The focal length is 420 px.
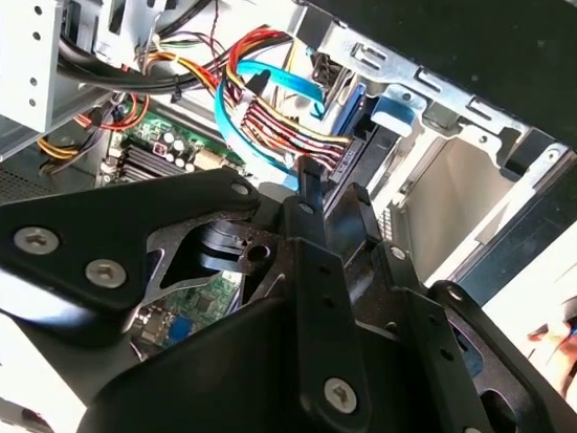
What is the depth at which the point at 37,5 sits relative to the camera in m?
0.16

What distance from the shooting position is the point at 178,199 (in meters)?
0.10

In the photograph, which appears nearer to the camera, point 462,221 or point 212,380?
point 212,380

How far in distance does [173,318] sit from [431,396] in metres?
0.44

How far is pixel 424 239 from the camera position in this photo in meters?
0.28

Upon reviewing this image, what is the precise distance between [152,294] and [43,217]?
0.095ft

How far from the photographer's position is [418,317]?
9.0 cm

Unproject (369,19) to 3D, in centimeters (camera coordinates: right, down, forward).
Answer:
(2.6, -6.4, 13.4)

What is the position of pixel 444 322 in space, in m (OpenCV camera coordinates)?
(0.036, 0.024, 0.093)

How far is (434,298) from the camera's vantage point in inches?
4.57

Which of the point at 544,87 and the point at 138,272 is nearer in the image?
the point at 138,272

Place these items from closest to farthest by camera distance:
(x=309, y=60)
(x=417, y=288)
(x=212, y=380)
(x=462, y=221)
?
1. (x=212, y=380)
2. (x=417, y=288)
3. (x=462, y=221)
4. (x=309, y=60)

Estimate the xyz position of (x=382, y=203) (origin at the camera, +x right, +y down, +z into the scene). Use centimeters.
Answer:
(4.4, -0.6, 19.3)

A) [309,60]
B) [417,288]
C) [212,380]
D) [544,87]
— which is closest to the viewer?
[212,380]

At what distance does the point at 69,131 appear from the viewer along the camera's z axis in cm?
37.0

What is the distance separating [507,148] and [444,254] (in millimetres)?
103

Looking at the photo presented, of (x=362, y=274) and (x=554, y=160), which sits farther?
(x=554, y=160)

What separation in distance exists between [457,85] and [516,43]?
0.02 m

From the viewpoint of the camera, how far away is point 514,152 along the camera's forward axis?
0.15 meters

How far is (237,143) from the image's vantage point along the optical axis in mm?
163

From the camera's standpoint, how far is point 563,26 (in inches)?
4.93

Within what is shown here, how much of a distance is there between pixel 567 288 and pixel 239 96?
0.38 m

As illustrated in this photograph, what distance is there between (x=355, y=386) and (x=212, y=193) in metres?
0.06
